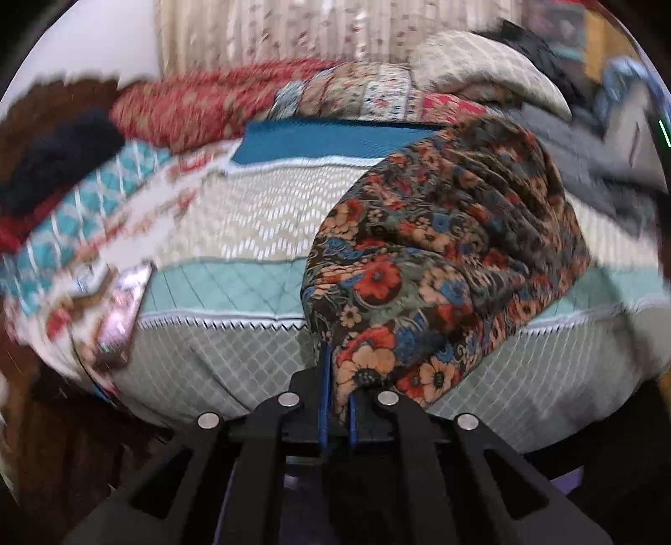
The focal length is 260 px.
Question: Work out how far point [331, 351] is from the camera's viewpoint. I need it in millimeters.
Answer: The camera is 107 mm from point [331, 351].

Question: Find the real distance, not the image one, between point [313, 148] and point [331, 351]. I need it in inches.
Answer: It comes to 24.6 in.

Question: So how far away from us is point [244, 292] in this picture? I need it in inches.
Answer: 10.2 in or so.

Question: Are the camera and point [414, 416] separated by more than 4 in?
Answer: No

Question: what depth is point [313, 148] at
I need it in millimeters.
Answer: Somewhere near 600 mm.

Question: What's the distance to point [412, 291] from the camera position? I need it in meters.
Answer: 0.122 m from the camera.

